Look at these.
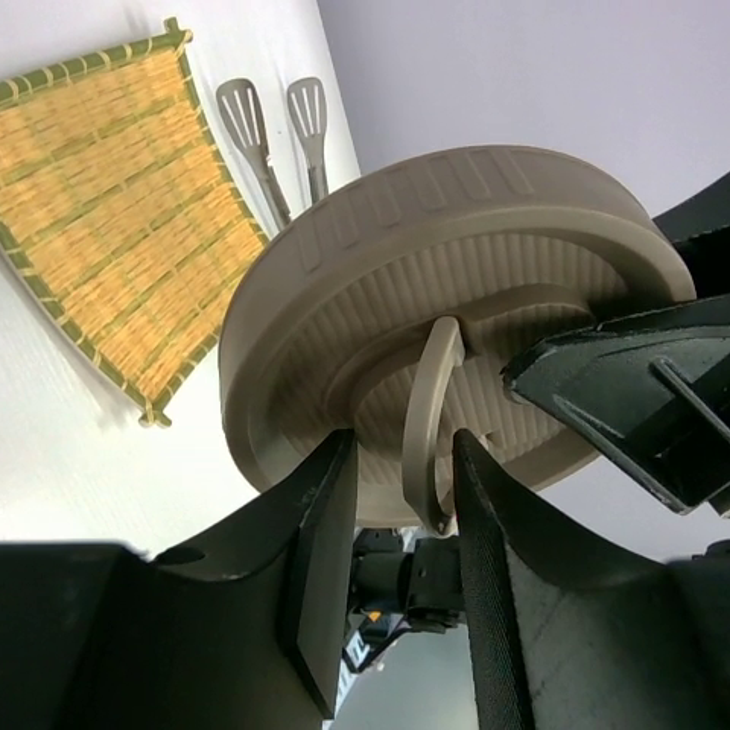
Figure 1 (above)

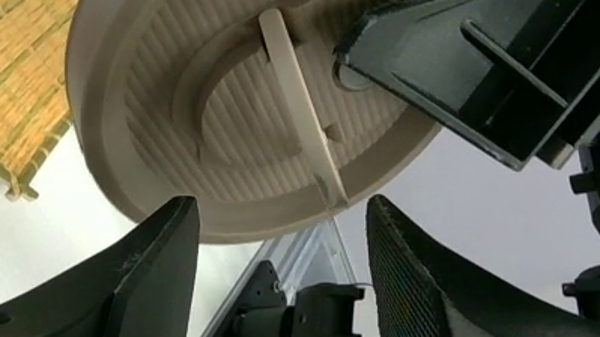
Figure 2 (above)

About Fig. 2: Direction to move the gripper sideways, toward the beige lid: left.
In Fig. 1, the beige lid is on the right.
